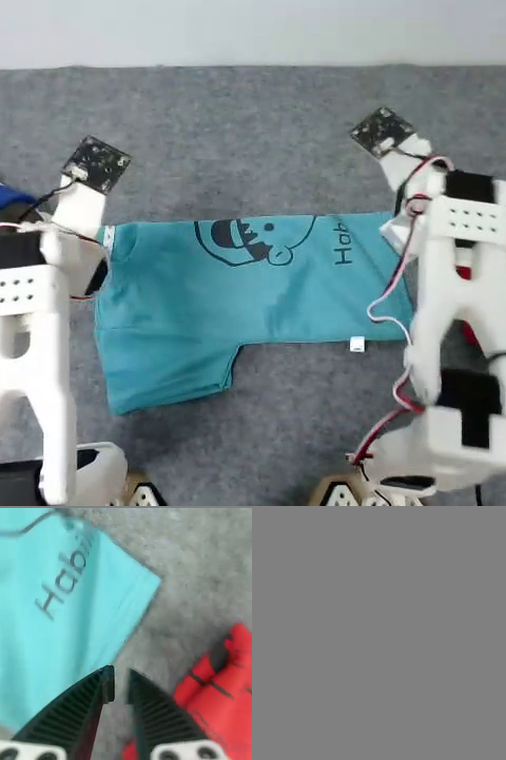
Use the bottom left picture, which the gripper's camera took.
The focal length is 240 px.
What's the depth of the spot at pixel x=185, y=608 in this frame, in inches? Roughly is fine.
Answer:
Approx. 8 inches.
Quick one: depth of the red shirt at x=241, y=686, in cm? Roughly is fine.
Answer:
Approx. 19 centimetres.
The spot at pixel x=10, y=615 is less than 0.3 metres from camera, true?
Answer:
Yes.
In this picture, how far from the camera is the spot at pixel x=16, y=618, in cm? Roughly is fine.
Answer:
Approx. 18 centimetres.
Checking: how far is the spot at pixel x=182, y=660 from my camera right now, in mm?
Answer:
Approx. 216 millimetres.
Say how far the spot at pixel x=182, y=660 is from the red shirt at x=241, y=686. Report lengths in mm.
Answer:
Approx. 51 millimetres.
